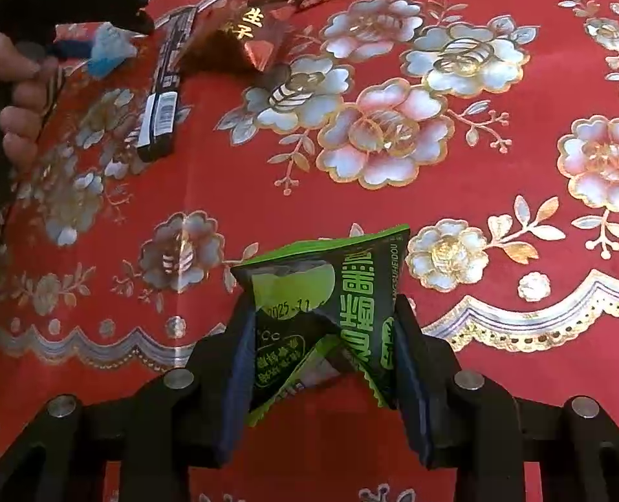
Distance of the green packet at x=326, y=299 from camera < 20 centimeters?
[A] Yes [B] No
[A] Yes
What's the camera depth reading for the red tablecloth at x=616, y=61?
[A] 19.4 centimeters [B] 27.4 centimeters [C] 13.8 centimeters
[C] 13.8 centimeters
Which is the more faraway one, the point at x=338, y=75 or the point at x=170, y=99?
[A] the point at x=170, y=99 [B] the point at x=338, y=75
[A] the point at x=170, y=99
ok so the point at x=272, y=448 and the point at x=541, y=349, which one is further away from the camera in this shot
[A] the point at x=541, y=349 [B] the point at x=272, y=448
[B] the point at x=272, y=448
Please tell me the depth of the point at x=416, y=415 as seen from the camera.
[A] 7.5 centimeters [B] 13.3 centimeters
[A] 7.5 centimeters
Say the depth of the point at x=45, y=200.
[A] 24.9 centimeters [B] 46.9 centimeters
[A] 24.9 centimeters
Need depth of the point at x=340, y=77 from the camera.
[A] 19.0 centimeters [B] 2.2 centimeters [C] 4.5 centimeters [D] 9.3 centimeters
[A] 19.0 centimeters
